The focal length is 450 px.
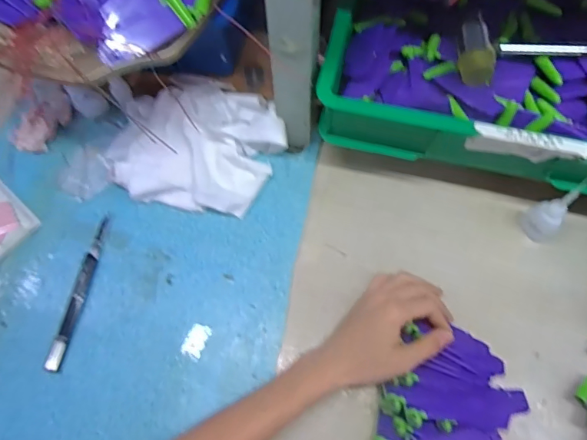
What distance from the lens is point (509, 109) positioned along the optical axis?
1.380ft

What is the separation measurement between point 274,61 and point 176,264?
0.25m

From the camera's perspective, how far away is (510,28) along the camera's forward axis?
44.9 cm

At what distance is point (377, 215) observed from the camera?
52.8 cm

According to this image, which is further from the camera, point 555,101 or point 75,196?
point 75,196

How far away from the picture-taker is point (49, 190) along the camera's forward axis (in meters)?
0.54

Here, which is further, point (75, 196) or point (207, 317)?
point (75, 196)

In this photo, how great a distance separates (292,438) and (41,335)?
10.91 inches

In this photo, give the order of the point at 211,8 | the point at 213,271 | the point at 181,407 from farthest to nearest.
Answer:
the point at 213,271
the point at 181,407
the point at 211,8

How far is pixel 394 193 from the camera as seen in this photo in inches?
21.27

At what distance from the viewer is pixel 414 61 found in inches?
18.71

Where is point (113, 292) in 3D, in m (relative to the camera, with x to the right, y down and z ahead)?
(-0.195, 0.076, 0.500)

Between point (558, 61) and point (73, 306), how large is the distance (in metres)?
0.56

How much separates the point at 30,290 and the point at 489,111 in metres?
0.51

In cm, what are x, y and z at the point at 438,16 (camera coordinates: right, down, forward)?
(16.3, -23.0, 48.1)

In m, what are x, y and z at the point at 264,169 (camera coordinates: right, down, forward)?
(-0.034, -0.062, 0.533)

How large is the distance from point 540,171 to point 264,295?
0.32 metres

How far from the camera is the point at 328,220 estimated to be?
0.53 m

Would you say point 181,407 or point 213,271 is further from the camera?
point 213,271

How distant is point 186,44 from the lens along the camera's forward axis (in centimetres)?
40.6

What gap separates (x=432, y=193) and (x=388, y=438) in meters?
0.26

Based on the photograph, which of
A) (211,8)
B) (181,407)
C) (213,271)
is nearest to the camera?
(211,8)

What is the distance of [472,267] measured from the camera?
0.50 meters
